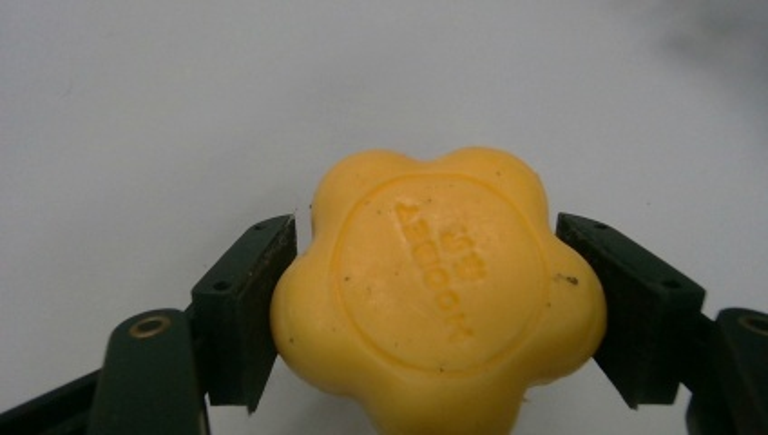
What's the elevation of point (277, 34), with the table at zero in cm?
0.0
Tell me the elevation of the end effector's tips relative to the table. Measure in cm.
3.2
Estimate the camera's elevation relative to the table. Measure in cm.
13.8
